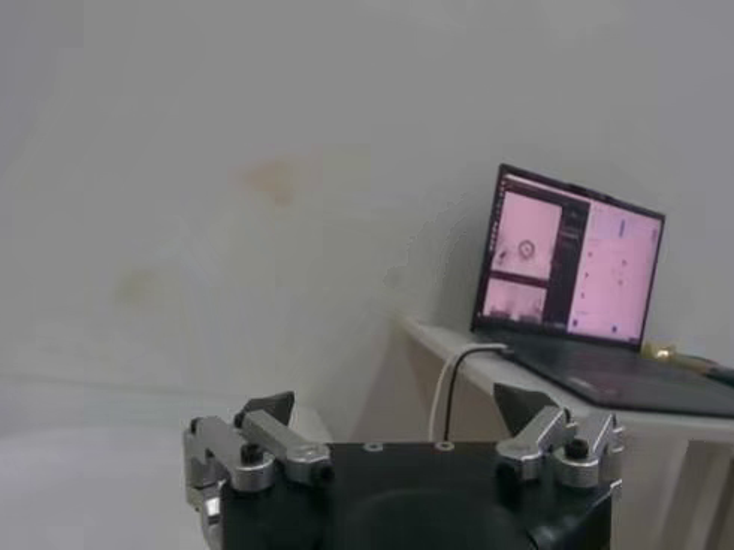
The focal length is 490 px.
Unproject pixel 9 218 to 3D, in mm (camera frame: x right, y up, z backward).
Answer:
(-446, 70, -617)

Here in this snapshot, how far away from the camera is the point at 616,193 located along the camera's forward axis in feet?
2.875

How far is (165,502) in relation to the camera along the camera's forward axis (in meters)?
0.444

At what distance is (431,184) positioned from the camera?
0.776m

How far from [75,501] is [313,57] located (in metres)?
0.601

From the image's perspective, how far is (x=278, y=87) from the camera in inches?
27.24

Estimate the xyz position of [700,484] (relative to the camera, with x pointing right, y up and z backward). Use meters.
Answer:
(0.525, -0.331, -0.754)

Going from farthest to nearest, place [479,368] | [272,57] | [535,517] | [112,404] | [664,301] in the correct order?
1. [664,301]
2. [272,57]
3. [112,404]
4. [479,368]
5. [535,517]

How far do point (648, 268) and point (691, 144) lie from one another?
275 millimetres

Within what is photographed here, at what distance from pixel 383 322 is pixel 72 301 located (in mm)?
437

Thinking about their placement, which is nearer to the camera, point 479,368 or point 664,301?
point 479,368

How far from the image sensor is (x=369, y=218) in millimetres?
755

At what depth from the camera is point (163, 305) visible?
0.683 metres

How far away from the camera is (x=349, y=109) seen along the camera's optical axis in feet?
2.378

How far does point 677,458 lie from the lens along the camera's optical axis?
0.973m

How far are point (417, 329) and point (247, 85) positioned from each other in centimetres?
42.0

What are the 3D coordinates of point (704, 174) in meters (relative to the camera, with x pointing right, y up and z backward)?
(0.647, 0.193, -0.929)

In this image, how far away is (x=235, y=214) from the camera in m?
0.696

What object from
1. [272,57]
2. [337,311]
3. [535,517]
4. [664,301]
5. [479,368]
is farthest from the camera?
[664,301]

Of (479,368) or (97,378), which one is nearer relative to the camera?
(479,368)

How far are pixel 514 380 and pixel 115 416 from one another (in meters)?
0.473

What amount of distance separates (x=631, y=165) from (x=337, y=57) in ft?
1.832

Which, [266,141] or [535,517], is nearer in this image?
[535,517]
